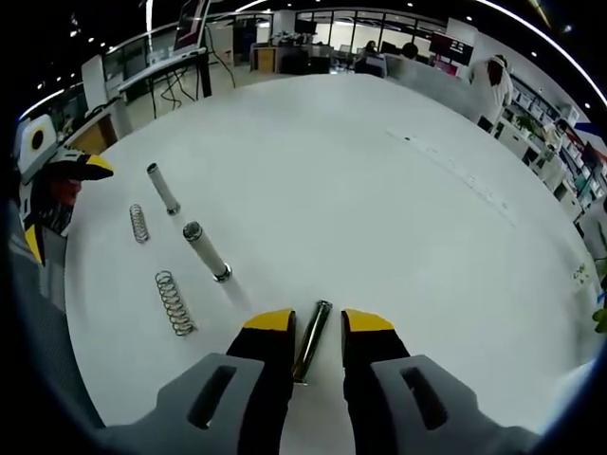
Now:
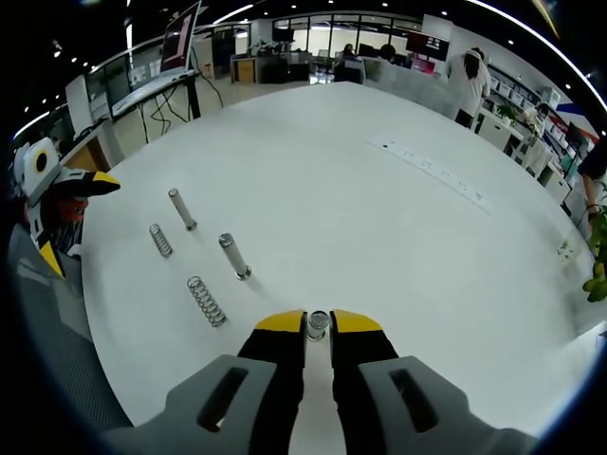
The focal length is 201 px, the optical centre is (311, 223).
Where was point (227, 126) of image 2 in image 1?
[234, 106]
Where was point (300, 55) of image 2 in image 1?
[321, 48]
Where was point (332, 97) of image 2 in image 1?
[351, 87]
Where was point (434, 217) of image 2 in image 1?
[459, 224]
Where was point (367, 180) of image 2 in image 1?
[385, 173]
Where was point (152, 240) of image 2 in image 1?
[130, 222]
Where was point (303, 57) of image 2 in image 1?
[325, 50]
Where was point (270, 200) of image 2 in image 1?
[267, 186]
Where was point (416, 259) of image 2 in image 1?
[437, 274]
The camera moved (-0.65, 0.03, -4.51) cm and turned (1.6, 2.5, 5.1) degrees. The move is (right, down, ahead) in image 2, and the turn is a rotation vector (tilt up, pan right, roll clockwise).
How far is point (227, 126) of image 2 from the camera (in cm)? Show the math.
Match in image 1: (234, 106)
Lens distortion: too large to triangulate
Depth by eye ≈ 41.6 cm
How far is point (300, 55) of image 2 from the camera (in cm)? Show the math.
Match in image 1: (321, 48)
Lens distortion: too large to triangulate
Depth by eye ≈ 347.8 cm
